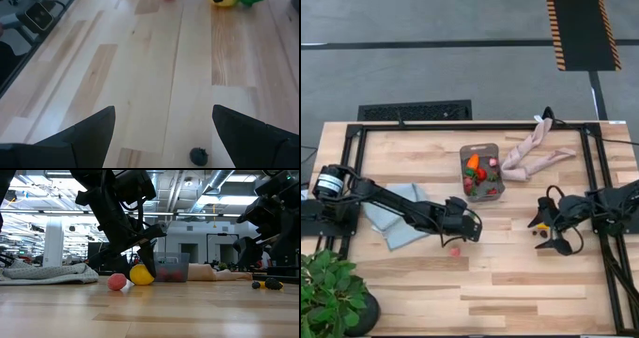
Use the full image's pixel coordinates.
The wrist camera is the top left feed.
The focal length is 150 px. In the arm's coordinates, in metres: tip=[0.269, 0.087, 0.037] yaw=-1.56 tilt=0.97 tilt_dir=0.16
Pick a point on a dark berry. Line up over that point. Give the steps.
Dark berry: pixel (199, 156)
Where the gripper would land: (171, 132)
Offset right in the image ≈ 0.022 m
Offset up in the image ≈ -0.023 m
Image right, in the arm's axes = (cos(yaw), sin(yaw)) = (cos(-1.56), sin(-1.56)) = (0.011, -1.000)
Image up, in the arm's axes = (-sin(yaw), cos(yaw)) = (1.000, 0.011)
Move = offset right × image right + offset up × image up = 0.022 × (0.011, -1.000) + (-0.023) × (1.000, 0.011) = (-0.023, -0.022) m
Goal = tip + move = (0.269, 0.087) + (-0.023, -0.022) = (0.246, 0.065) m
Length of the move = √((-0.023)² + (-0.022)²) = 0.032 m
Lined up to begin with (within 0.02 m)? 0.032 ≥ 0.02, so no
